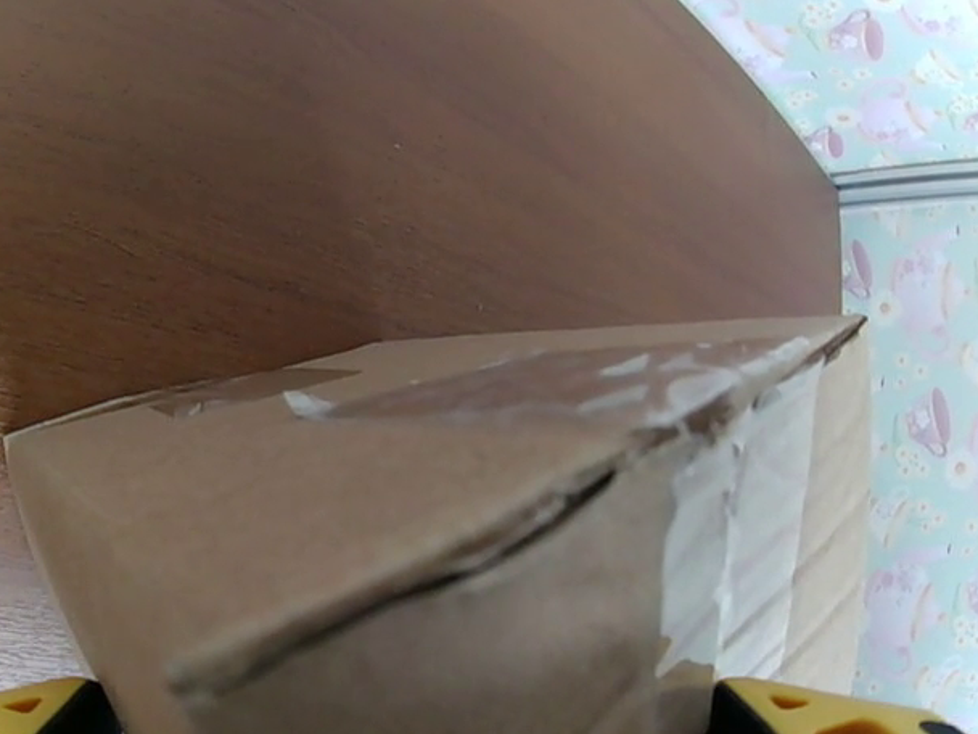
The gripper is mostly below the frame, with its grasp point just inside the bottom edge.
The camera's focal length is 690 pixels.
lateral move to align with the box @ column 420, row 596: 0.2 cm left.
